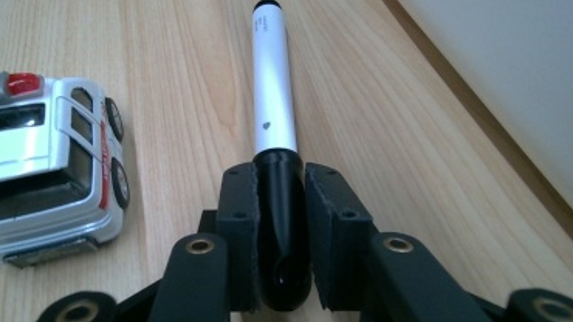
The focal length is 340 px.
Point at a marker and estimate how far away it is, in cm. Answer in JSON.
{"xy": [273, 90], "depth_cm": 11.6}
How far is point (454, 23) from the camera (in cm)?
13.3
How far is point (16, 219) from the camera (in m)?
0.085
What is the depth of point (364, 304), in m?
0.073
